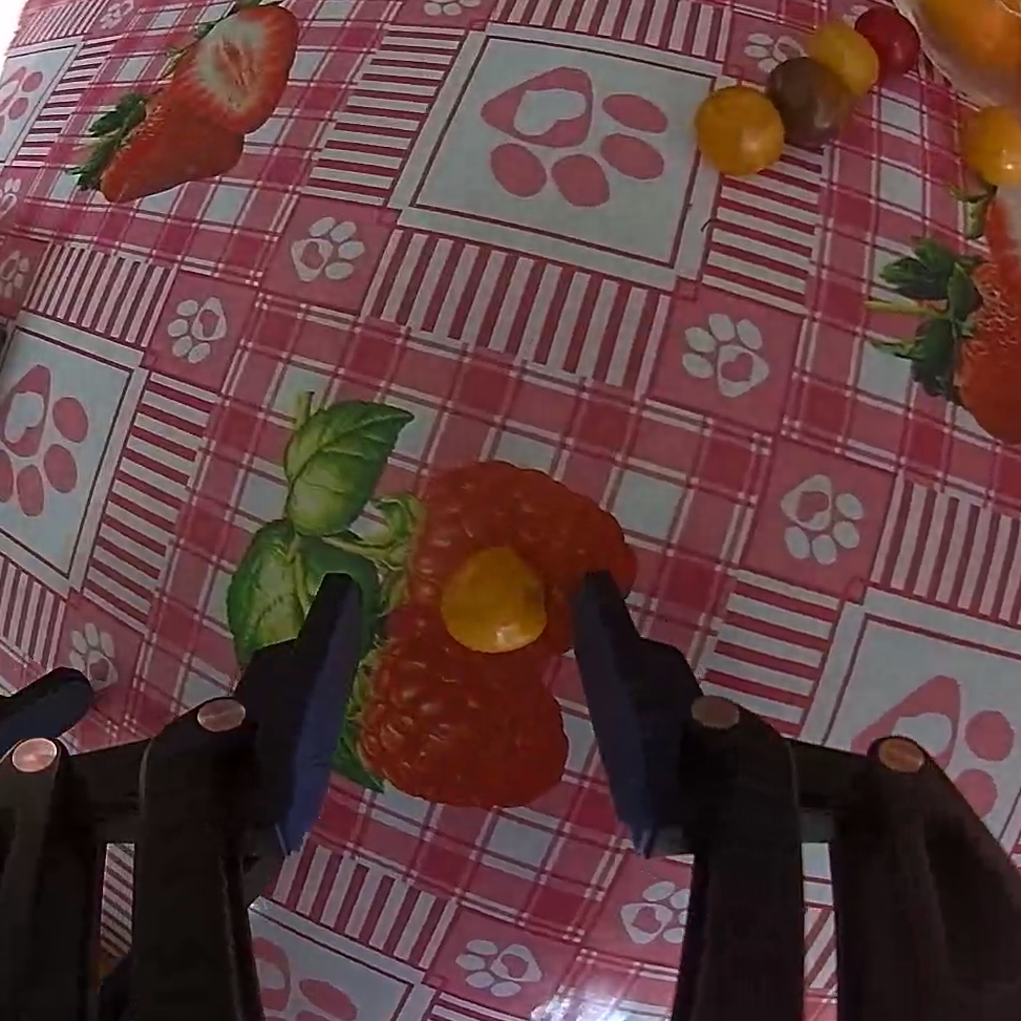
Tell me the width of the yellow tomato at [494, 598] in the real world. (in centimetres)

2.0 cm

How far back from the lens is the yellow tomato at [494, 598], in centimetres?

11.4 cm

